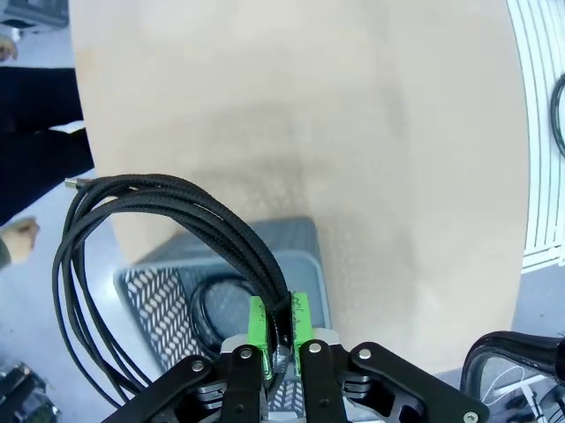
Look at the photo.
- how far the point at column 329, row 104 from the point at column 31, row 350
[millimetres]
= 3193
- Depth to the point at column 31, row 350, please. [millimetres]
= 2062
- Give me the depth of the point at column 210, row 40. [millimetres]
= 334
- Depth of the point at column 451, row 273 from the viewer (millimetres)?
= 396
